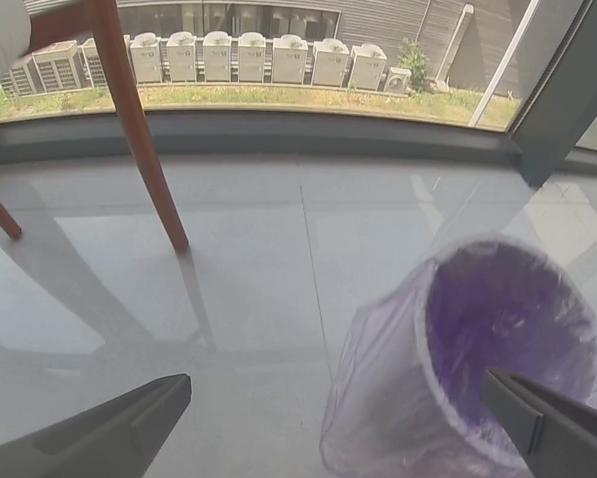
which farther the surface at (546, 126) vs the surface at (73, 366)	The surface at (546, 126).
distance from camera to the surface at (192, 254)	51.7 cm.
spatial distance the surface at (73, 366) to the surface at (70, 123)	51.8 cm.
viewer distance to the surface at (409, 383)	22.0 cm.
